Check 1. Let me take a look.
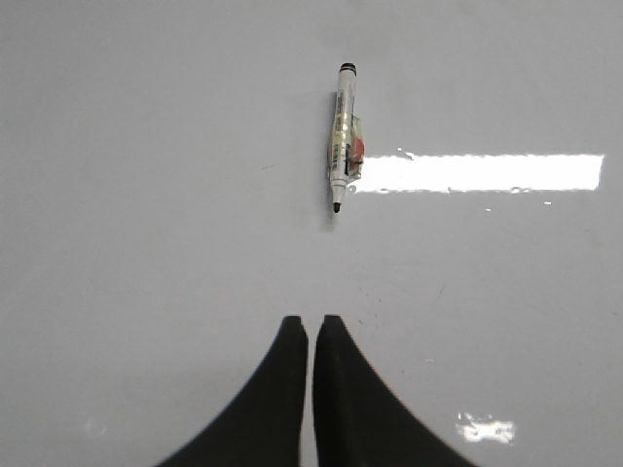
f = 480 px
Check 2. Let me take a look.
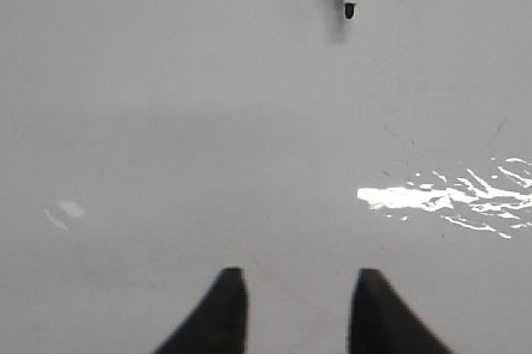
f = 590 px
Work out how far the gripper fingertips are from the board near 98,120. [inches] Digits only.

9.5

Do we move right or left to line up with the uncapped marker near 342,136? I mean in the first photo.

right

